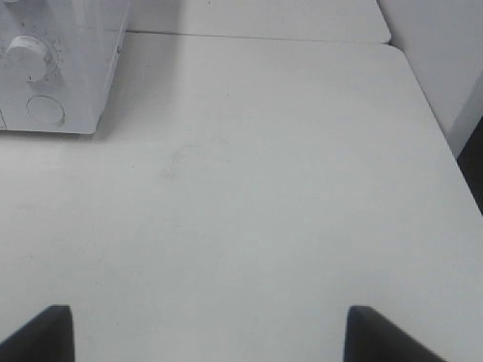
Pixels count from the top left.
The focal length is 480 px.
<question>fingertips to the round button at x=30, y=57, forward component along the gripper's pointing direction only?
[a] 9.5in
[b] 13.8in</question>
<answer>[b]</answer>
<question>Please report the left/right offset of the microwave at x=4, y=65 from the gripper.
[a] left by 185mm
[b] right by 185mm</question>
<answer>[a]</answer>
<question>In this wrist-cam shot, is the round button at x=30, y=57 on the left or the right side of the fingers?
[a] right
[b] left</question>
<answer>[b]</answer>
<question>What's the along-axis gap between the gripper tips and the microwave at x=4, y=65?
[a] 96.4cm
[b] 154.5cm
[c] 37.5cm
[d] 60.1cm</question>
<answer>[c]</answer>
